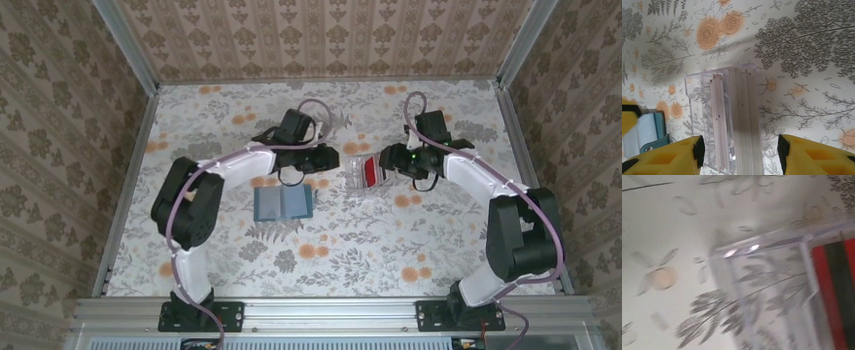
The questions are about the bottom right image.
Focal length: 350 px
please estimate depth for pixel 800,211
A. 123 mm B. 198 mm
B
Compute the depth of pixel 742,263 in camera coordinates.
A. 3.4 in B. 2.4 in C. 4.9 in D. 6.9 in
D
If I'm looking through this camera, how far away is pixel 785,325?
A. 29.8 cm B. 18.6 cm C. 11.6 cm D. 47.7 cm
B
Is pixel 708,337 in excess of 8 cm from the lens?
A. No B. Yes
B
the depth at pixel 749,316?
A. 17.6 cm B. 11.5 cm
A
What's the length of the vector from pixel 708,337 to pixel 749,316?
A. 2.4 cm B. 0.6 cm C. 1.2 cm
A
